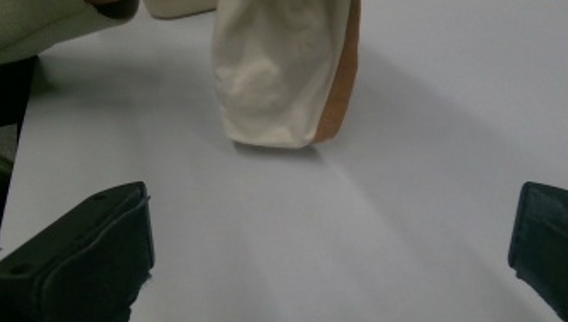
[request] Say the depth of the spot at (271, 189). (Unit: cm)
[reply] 19.8cm.
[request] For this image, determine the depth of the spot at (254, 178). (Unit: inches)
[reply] 8.1in.
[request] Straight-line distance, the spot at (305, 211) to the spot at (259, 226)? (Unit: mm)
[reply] 24mm.
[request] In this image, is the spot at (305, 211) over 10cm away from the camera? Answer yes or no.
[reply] Yes.
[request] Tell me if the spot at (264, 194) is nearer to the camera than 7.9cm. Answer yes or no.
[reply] No.
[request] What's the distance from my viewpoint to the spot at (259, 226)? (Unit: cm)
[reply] 18.0cm.
